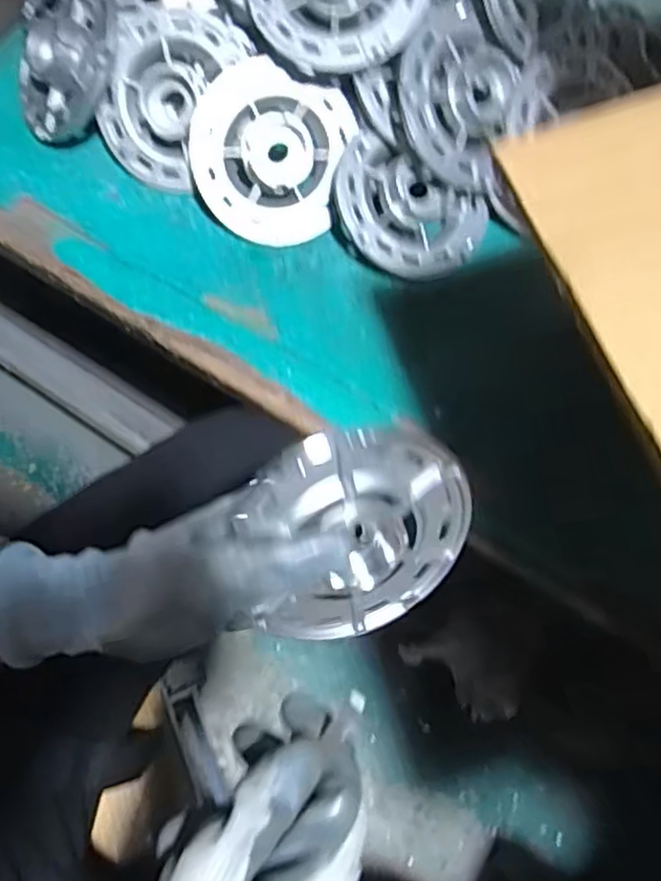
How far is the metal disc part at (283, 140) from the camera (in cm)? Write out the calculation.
Edges: (268, 57), (268, 248)
True size ~ 12.6 cm
Size in the image = 248 - 57 = 191 px
Focal length ~ 720 px
Depth = focal length * true size / size in the image = 720 * 12.6 / 191 = 47.5 cm
